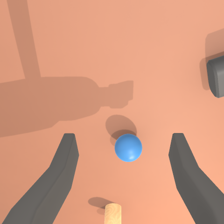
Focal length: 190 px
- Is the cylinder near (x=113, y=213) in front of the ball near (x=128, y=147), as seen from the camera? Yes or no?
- no
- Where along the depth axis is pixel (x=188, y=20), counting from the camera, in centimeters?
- 17.3 centimeters
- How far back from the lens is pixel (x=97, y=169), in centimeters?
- 31.2 centimeters
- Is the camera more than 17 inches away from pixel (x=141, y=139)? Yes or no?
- no
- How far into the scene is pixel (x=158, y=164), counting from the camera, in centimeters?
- 30.2 centimeters
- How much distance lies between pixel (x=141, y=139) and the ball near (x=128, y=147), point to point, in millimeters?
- 40 millimeters
